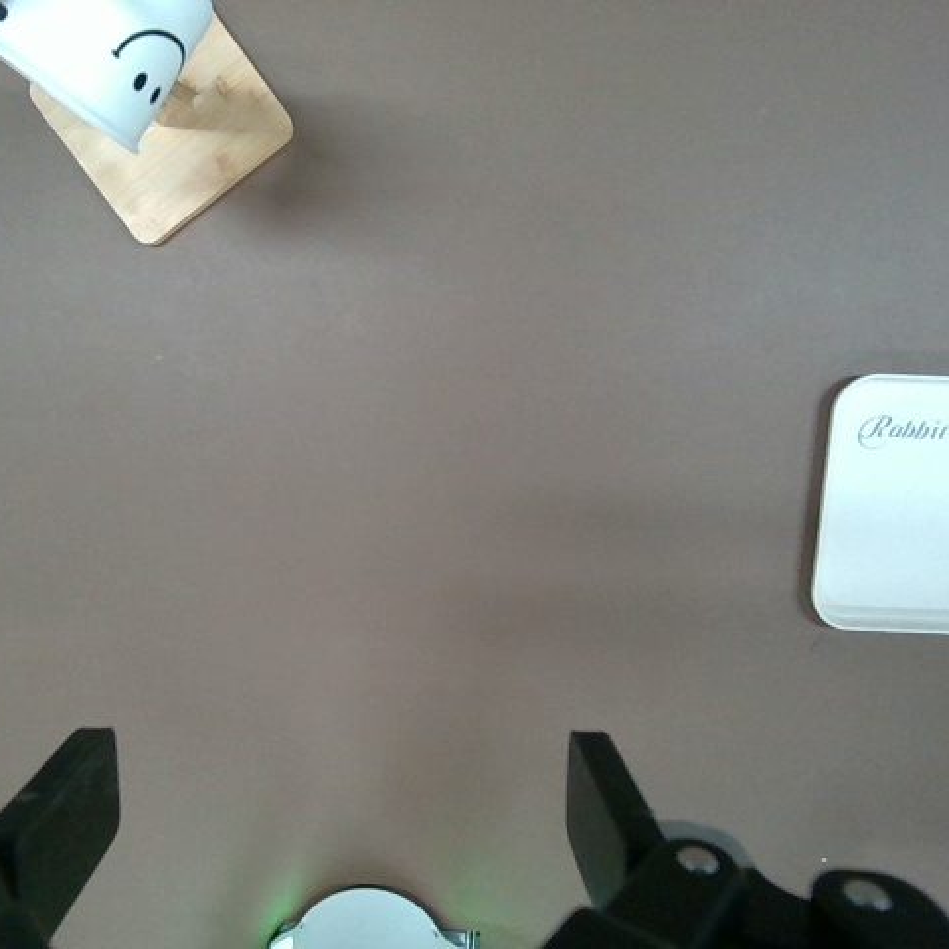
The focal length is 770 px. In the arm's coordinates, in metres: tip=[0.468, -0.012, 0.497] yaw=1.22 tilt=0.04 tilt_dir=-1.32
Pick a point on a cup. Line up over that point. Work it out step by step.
Cup: pixel (105, 58)
Going straight down, the gripper lands at: (400, 489)
Error right in the picture: about -0.131 m
Error up in the picture: about 0.246 m
Picture right, in the arm's axes = (cos(yaw), sin(yaw)) = (cos(1.22), sin(1.22)) = (0.344, 0.939)
Picture up, in the arm's axes = (-sin(yaw), cos(yaw)) = (-0.939, 0.344)
Move = error right * picture right + error up * picture up = -0.131 * (0.344, 0.939) + 0.246 * (-0.939, 0.344) = (-0.276, -0.038) m
New position = tip + move = (0.468, -0.012) + (-0.276, -0.038) = (0.192, -0.050) m
Distance to move = sqrt((-0.276)^2 + (-0.038)^2) = 0.279 m
Lined up to begin with (within 0.02 m)? 0.279 >= 0.02, so no
